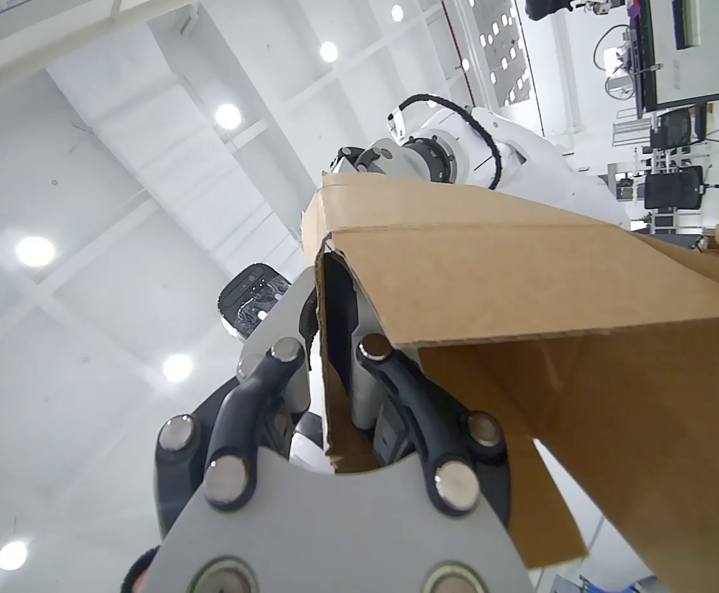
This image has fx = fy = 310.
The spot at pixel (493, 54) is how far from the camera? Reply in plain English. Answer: In this image, the depth of the spot at pixel (493, 54) is roughly 541.6 centimeters.
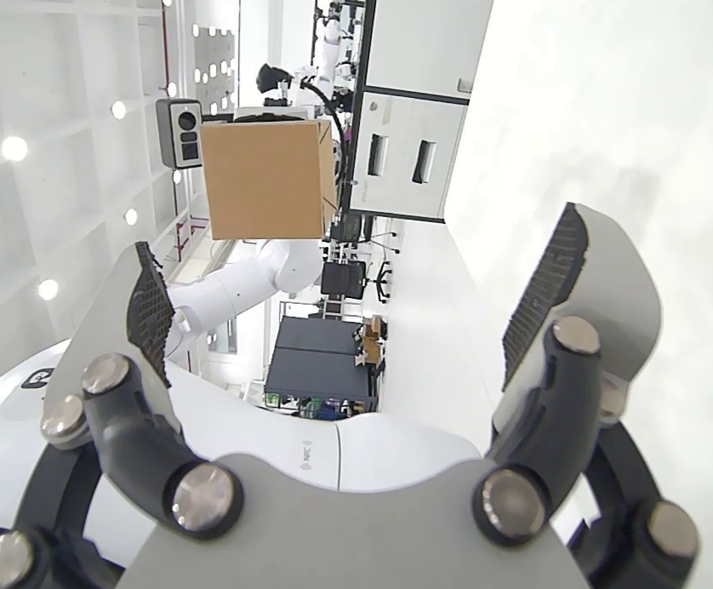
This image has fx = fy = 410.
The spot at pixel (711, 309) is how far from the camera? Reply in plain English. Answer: In this image, the depth of the spot at pixel (711, 309) is roughly 24.7 centimeters.
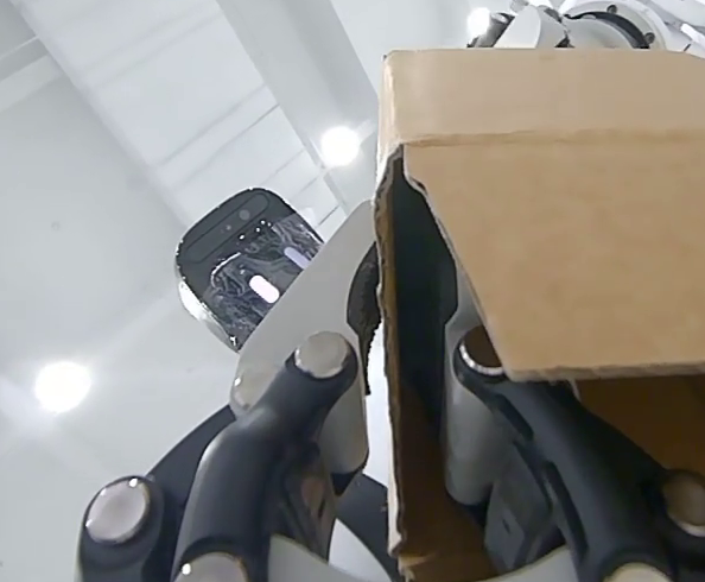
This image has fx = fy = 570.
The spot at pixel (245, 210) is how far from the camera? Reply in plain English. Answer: In this image, the depth of the spot at pixel (245, 210) is roughly 59.4 centimeters.
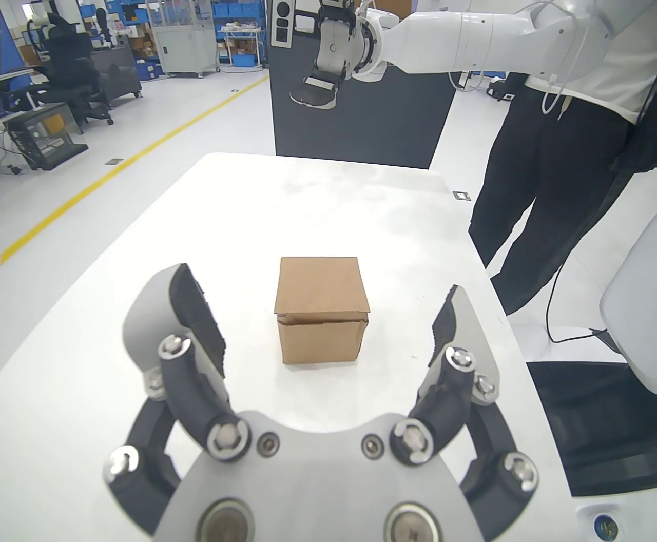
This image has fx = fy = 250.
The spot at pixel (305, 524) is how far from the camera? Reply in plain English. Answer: In this image, the depth of the spot at pixel (305, 524) is roughly 4.9 centimeters.
